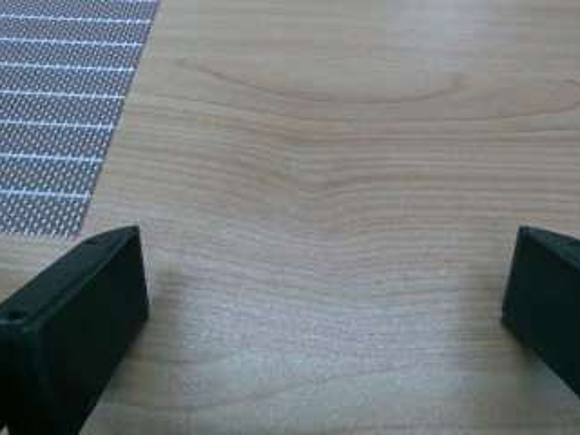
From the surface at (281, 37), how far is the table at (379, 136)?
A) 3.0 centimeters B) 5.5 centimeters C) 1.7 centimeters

B

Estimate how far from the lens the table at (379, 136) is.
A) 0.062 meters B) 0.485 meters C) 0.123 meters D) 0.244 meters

C

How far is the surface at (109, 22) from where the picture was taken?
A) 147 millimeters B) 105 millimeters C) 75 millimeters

A

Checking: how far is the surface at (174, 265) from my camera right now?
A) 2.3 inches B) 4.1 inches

B

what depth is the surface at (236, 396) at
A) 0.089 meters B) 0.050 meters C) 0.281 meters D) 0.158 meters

A

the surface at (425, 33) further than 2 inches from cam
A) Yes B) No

A

